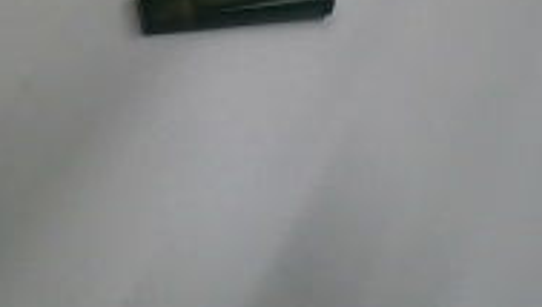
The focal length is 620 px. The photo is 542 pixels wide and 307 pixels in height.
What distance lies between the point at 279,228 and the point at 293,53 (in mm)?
59

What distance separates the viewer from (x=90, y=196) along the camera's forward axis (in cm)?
15.4

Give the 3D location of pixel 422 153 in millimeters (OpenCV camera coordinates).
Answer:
(43, 0, 183)

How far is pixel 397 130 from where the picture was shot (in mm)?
186

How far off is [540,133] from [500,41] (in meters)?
0.037

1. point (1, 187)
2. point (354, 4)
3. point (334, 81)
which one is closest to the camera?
point (1, 187)

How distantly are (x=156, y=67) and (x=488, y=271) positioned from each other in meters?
0.105

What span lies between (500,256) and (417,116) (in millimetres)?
45

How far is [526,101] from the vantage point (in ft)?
0.664

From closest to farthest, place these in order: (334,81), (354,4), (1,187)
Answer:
(1,187) < (334,81) < (354,4)

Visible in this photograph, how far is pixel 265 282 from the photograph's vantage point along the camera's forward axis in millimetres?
153

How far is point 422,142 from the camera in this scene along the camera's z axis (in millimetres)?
185

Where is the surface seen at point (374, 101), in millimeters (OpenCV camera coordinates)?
(30, -16, 189)

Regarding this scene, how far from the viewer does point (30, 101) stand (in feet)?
0.535

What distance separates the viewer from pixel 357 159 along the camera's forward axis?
0.177 metres

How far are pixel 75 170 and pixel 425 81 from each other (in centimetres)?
11.0

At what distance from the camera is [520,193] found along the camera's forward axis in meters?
0.183

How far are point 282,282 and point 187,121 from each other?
0.165 ft

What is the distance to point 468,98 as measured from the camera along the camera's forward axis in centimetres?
19.8

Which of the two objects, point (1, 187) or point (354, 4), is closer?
point (1, 187)

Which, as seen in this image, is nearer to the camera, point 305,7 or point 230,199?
point 230,199

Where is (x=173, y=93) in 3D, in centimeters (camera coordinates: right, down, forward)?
(-2.8, -1.7, 17.5)
